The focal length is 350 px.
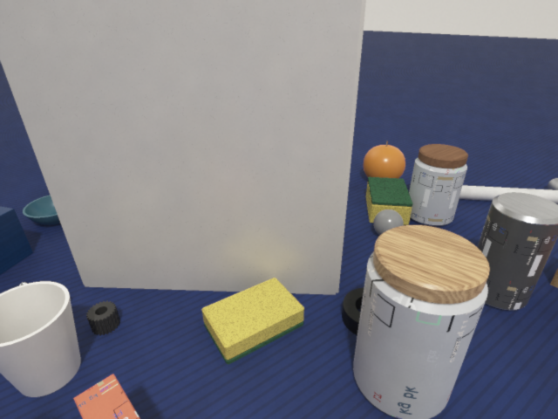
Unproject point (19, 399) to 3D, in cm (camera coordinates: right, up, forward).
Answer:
(-23.4, -17.1, 31.8)

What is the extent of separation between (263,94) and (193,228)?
6.56 inches

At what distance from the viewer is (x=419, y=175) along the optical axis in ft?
1.759

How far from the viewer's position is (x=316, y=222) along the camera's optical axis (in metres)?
0.380

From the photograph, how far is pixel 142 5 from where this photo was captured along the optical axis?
288mm

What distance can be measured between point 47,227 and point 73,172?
26.9 centimetres

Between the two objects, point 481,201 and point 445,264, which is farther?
point 481,201

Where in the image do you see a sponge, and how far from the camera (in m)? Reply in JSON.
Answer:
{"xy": [252, 319], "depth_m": 0.362}

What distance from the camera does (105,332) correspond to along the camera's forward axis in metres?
0.379

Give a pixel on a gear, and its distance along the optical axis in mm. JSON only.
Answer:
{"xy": [103, 318], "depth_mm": 372}

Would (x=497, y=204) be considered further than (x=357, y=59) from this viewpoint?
Yes

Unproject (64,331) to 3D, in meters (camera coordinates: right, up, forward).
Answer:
(-0.188, -0.107, 0.310)

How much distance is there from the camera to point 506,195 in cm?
38.7

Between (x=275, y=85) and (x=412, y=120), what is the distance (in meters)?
0.902

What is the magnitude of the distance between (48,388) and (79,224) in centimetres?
16.7

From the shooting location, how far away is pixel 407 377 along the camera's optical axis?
10.55 inches

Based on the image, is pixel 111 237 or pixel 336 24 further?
pixel 111 237

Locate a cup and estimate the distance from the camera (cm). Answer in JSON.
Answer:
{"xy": [44, 348], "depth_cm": 29.4}

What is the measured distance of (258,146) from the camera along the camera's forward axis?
1.122 ft

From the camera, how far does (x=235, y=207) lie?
1.237 ft
